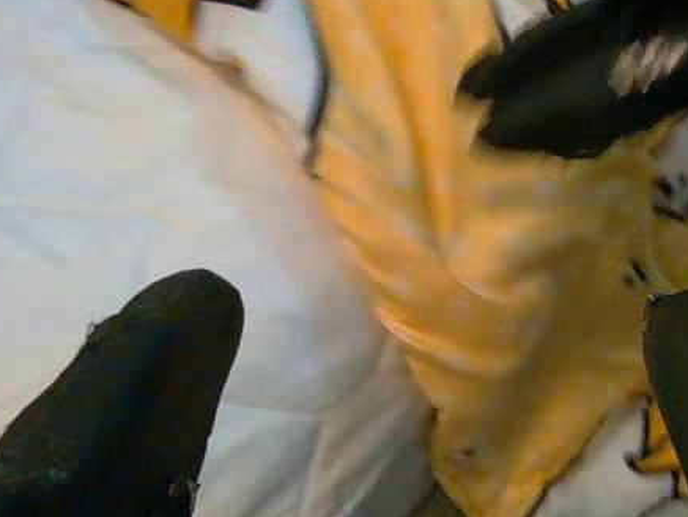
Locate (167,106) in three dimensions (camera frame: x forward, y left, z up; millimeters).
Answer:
(349, 93, 80)

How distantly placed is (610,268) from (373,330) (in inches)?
6.69

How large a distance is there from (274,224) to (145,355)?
24.4cm

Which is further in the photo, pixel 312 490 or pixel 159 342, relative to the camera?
pixel 312 490

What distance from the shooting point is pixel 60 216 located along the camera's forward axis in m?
0.32

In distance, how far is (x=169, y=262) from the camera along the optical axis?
309mm

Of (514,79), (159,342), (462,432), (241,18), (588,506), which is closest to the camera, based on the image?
(159,342)

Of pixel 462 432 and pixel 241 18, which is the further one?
pixel 462 432

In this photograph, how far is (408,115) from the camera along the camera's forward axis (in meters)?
0.31

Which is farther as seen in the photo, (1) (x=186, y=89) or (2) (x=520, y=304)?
(1) (x=186, y=89)

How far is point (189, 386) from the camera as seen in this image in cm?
8.2

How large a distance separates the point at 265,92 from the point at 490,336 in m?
0.15

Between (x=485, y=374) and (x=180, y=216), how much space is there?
168 mm

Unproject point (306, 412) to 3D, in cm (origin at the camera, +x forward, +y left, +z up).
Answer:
(31.5, 1.8, -7.5)

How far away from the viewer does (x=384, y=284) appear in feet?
0.93

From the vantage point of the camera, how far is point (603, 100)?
0.20 metres

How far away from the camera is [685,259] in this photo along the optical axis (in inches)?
17.94

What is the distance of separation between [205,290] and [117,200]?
0.819ft

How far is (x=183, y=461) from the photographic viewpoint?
7.9cm

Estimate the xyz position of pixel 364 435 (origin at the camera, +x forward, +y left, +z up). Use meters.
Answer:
(0.334, -0.011, -0.092)

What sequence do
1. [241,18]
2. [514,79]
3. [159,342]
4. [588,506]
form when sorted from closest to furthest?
1. [159,342]
2. [514,79]
3. [241,18]
4. [588,506]

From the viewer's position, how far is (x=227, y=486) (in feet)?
1.00

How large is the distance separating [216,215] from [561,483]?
336 mm
